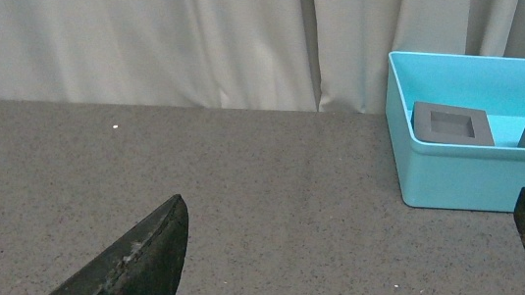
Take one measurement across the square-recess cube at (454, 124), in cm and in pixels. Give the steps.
Physical span ≈ 9.2 cm
Endpoints: (411, 120), (490, 129)
Span in the image = sqrt((490 - 411)^2 + (129 - 120)^2) = 80 px
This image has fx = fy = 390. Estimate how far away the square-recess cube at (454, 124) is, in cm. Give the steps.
Depth = focal length * physical span / span in the image = 390 * 9.2 / 80 = 44.8 cm
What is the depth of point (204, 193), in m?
0.480
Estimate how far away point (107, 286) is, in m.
0.067
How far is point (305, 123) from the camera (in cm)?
61.8
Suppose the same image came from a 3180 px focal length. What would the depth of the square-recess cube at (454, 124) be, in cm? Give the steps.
Depth = focal length * physical span / span in the image = 3180 * 9.2 / 80 = 365.7 cm
